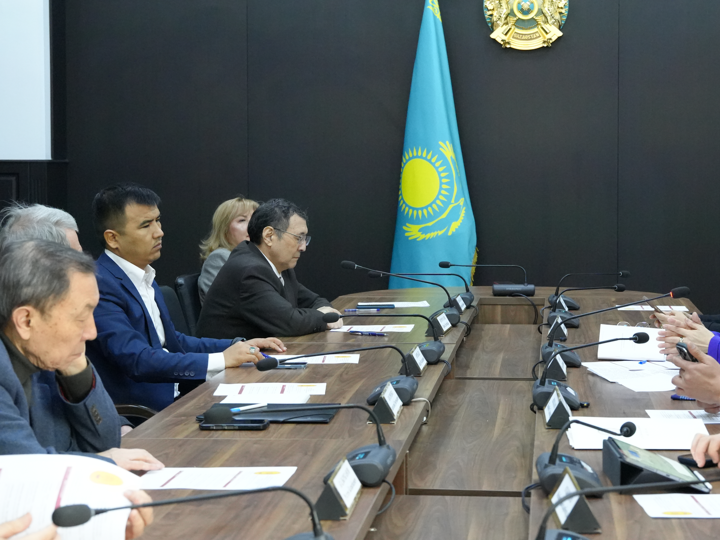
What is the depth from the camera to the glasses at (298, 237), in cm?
596.2
